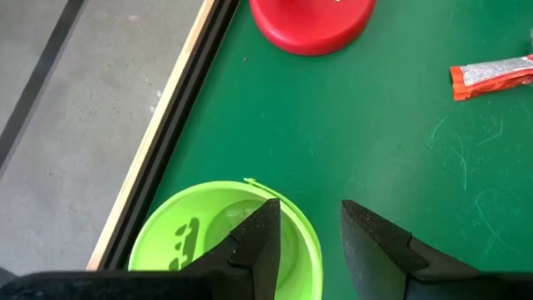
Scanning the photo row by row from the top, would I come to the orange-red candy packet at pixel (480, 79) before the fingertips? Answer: yes
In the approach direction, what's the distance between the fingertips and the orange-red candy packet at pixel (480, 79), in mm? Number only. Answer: 229
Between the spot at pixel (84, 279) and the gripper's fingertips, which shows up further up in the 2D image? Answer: the gripper's fingertips
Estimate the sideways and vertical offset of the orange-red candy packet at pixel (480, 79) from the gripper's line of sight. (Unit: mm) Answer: right: 204, then up: 34
